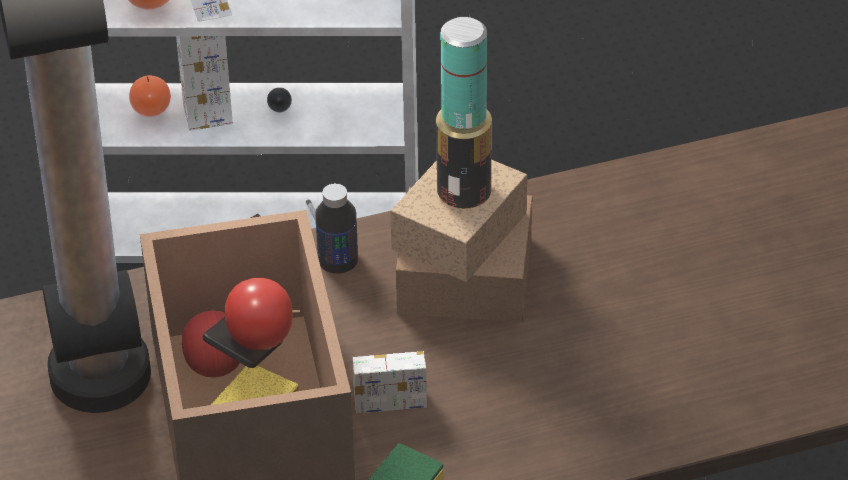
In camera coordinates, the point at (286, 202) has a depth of 4.44 m.
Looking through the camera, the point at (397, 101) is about 4.25 m away.
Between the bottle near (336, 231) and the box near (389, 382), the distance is 0.24 m.
